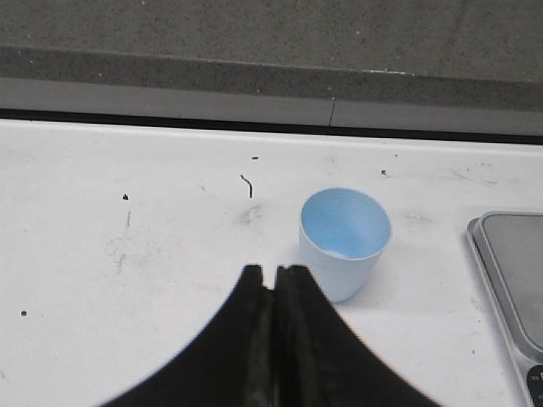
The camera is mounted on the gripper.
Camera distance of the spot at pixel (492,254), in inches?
17.5
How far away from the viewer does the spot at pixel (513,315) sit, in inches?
16.1
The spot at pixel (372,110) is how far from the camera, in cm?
57.4
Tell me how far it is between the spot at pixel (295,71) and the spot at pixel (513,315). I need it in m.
0.310
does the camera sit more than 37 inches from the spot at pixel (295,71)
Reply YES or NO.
NO
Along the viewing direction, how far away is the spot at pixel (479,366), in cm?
41.3
